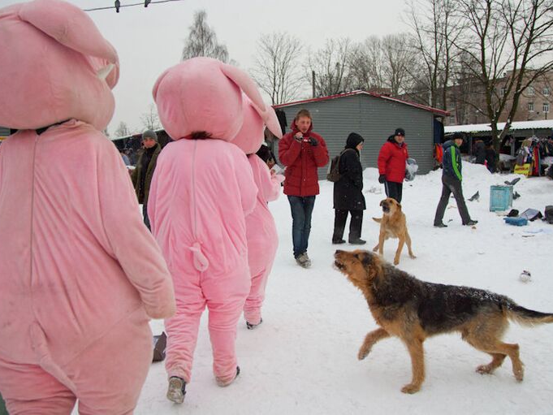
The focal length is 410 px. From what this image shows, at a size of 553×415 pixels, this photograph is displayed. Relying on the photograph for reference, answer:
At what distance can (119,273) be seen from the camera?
5.72 ft

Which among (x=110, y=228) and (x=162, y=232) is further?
(x=162, y=232)

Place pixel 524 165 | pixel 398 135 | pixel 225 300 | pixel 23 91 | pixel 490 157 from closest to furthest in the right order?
pixel 23 91, pixel 225 300, pixel 398 135, pixel 524 165, pixel 490 157

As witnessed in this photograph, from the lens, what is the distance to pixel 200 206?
279 cm

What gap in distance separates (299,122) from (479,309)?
13.0 feet

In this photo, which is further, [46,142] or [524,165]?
[524,165]

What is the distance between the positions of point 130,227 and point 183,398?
1704 millimetres

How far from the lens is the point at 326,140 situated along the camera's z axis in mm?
21339

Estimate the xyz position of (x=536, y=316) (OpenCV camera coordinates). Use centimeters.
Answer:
(196, 82, 306)

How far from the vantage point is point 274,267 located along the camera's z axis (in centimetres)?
653

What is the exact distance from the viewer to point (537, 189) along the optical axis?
14.6 m

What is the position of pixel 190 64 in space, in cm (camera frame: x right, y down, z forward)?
(-63, -104, 294)

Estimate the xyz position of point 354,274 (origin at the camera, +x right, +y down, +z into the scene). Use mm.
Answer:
(650, 555, 3385)

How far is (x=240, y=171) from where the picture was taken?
118 inches

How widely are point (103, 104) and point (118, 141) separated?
105 ft

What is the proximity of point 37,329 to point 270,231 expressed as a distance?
96.4 inches

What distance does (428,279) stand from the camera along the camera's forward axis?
5.93m

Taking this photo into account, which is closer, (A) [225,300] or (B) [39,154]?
(B) [39,154]

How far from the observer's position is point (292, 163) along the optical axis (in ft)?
21.5

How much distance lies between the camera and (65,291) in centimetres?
159

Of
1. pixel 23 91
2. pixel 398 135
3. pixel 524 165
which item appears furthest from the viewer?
pixel 524 165

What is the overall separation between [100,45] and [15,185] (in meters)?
0.67

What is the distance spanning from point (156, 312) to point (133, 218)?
436mm
